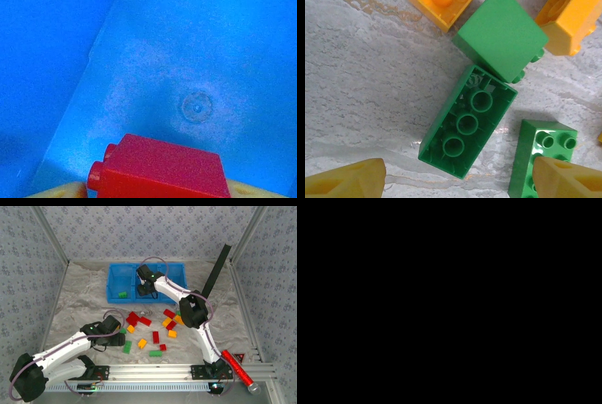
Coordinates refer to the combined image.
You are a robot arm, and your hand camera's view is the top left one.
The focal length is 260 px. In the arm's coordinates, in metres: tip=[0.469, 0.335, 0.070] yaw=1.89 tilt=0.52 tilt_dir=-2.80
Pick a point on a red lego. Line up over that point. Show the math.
Red lego: at (158, 191)
Spot straight below the gripper: (150, 192)
Error right in the picture ≈ 0.003 m
Error up in the picture ≈ 0.008 m
Picture right, in the arm's axes = (cos(yaw), sin(yaw)) = (cos(1.89), sin(1.89)) = (-0.314, 0.949)
Picture up, in the arm's axes = (-sin(yaw), cos(yaw)) = (-0.949, -0.314)
Move = error right · picture right + error up · picture up = 0.003 · (-0.314, 0.949) + 0.008 · (-0.949, -0.314) = (-0.009, 0.000) m
New position = tip + move = (0.469, 0.335) + (-0.009, 0.000) = (0.460, 0.335) m
Distance to move = √((-0.009)² + 0.000²) = 0.009 m
Lined up to begin with (within 0.02 m)? 0.009 < 0.02, so yes
